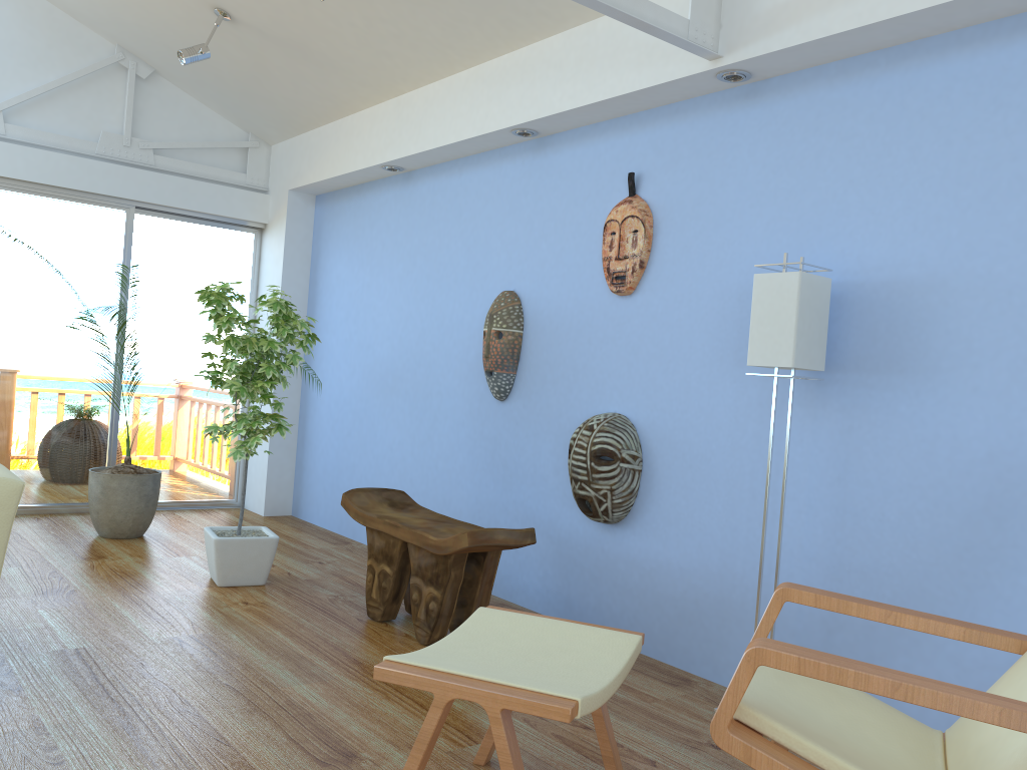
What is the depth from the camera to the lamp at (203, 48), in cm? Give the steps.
Edges: (227, 13), (182, 65)
Real size across the line of sight ≈ 36.9 cm
Size in the image = √((227 − 182)² + (65 − 13)²) = 69 px
Focal length ≈ 890 px
Distance = focal length × real size / size in the image = 890 × 36.9 / 69 = 476.0 cm
